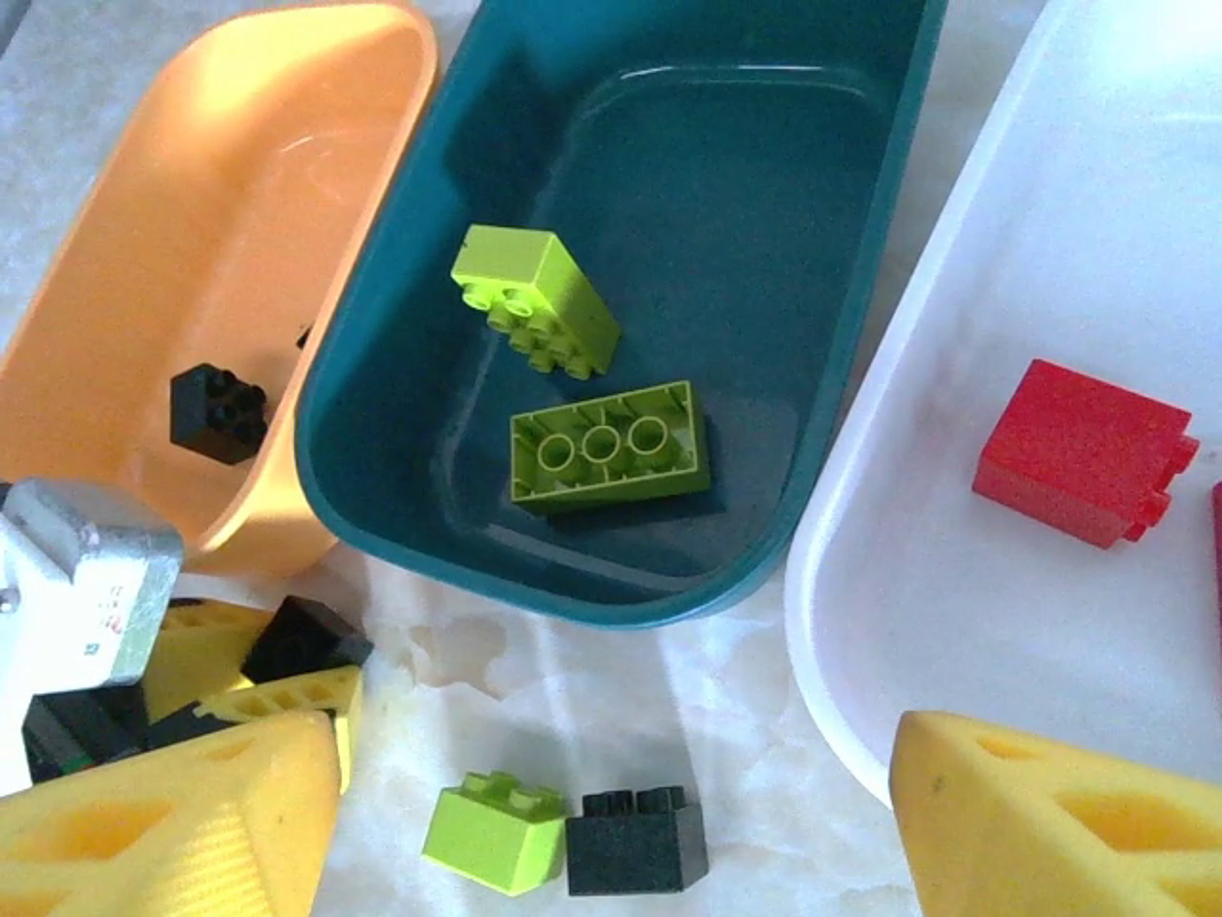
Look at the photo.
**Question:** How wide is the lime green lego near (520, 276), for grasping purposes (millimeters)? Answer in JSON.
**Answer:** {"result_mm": 34}

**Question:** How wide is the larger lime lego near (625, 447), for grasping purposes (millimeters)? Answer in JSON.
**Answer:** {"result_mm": 35}

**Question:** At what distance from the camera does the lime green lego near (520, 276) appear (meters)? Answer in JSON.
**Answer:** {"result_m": 0.228}

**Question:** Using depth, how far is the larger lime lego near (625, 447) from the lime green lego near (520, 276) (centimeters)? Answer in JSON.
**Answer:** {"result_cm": 6.4}

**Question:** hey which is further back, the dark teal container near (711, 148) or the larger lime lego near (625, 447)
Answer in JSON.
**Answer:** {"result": "dark teal container"}

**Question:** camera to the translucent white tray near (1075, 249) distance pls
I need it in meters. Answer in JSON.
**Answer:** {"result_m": 0.237}

